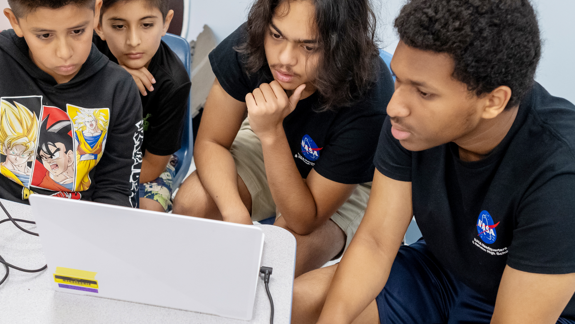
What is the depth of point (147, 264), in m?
0.917
